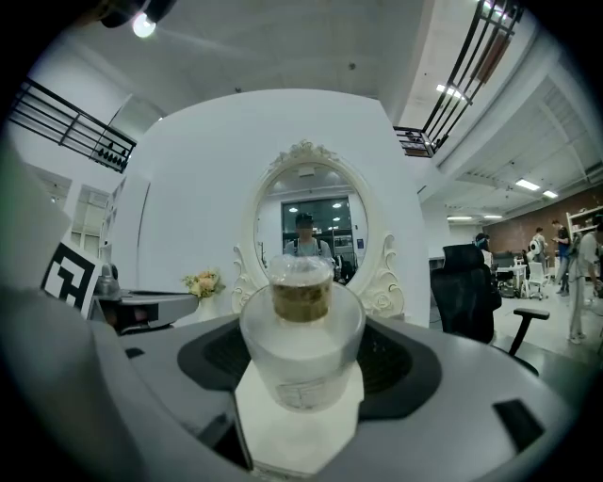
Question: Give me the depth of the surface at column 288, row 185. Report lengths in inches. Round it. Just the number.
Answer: 23

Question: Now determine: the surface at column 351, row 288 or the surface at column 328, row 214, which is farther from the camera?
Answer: surface at column 328, row 214

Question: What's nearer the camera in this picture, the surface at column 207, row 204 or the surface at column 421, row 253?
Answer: surface at column 421, row 253

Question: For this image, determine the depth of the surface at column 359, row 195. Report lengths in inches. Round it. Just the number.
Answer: 20

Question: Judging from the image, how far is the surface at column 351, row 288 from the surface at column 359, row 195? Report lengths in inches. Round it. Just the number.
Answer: 14

